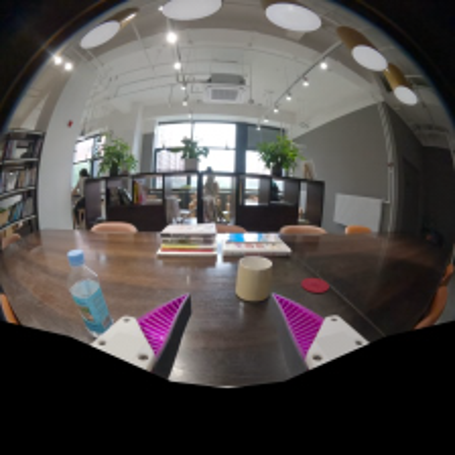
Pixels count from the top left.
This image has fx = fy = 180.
The distance between the camera and the long dark wooden table located at <204, 285> comes out to 0.470 metres.
The distance between the camera and the pale cream cylindrical cup located at <254, 279> comes out to 0.387 metres.
The distance between the camera and the blue label located at <88, 297> comes out to 0.196 metres.
